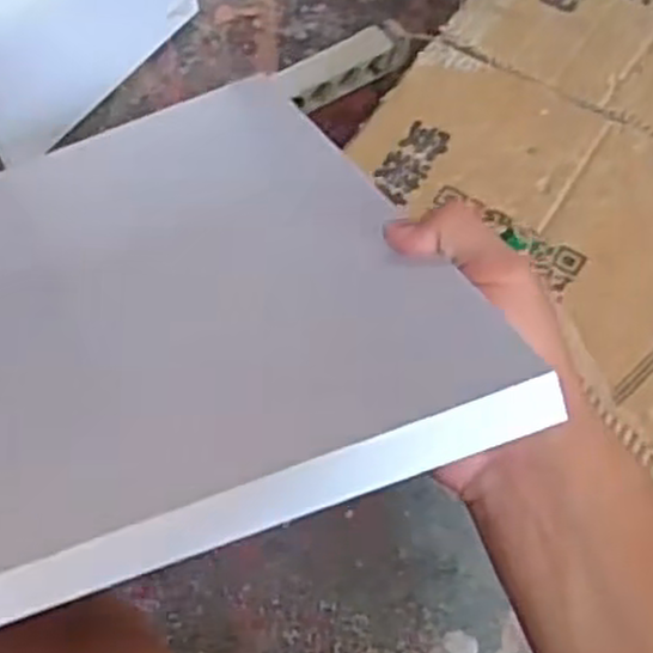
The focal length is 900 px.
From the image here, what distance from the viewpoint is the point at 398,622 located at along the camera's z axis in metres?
0.834

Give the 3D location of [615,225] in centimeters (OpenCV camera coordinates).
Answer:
(17.3, -6.2, 57.3)

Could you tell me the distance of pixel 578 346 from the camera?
0.535 m

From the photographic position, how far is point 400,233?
1.252ft

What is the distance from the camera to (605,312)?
543mm

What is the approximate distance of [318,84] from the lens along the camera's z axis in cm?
111.3

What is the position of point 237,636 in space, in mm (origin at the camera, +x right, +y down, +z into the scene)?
(-83, 279, 815)

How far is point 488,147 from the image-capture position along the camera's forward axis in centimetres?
60.1

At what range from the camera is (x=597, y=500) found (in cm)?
34.9

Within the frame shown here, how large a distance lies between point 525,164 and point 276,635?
473mm

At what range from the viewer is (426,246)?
37.5cm

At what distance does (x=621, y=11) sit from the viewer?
2.204 feet

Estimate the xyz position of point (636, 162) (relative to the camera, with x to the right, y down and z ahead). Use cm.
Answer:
(19.4, -10.5, 59.7)
